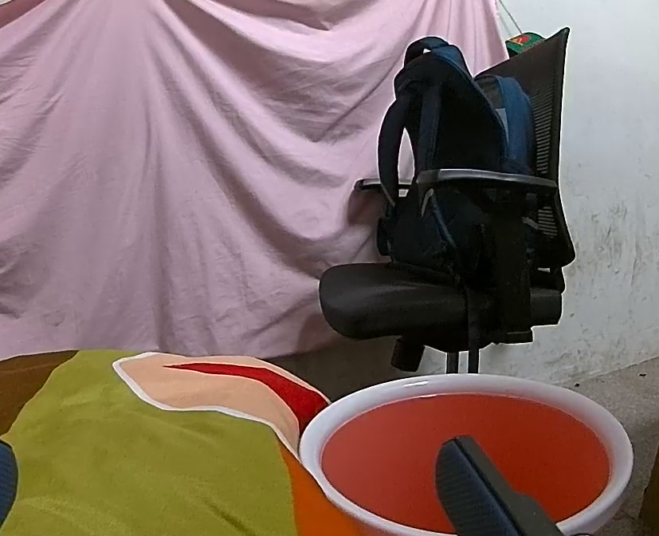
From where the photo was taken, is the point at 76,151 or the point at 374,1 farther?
the point at 374,1

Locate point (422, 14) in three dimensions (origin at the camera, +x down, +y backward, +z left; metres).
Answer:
(-0.735, -1.290, -0.307)

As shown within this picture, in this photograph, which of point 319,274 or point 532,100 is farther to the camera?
point 319,274

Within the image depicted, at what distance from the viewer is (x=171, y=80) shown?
1.14 m

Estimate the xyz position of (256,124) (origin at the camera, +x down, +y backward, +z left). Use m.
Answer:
(-0.368, -1.203, 0.174)

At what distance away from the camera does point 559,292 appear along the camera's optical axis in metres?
0.84

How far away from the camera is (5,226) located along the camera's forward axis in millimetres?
1007

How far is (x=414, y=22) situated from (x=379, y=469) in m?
1.24

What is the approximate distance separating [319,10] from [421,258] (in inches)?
30.56

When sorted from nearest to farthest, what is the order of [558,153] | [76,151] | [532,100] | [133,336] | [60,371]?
[60,371] < [558,153] < [532,100] < [76,151] < [133,336]

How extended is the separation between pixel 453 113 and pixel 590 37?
122.1 centimetres

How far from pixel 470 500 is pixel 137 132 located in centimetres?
121.6

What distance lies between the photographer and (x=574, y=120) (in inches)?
59.07

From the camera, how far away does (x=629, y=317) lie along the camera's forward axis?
166.3 centimetres

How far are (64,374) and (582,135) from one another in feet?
5.58

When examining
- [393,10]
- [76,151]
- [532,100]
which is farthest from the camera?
[393,10]

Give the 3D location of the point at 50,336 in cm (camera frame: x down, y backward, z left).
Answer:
(16.9, -108.6, 70.0)

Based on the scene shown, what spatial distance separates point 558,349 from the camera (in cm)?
156.3

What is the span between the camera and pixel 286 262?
49.28 inches

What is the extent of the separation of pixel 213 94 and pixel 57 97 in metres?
0.40

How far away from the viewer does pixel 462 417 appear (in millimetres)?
484

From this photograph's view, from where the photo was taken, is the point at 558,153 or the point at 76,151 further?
the point at 76,151

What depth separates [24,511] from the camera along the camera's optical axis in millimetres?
182
